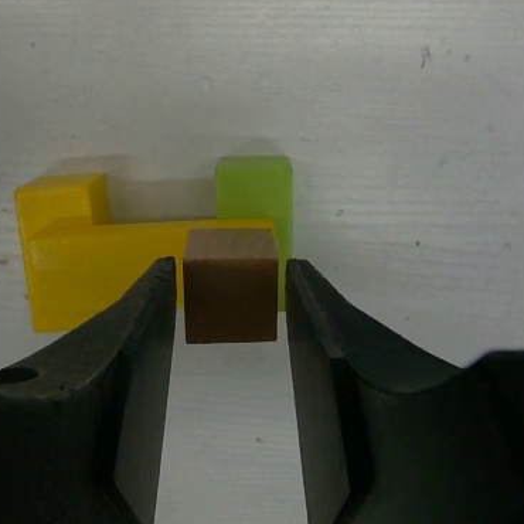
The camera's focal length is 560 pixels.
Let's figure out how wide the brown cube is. 0.024 m
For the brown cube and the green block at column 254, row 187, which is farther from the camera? The green block
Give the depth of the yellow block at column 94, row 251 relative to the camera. 0.171 m
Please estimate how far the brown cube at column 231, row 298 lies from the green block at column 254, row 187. 0.043 m
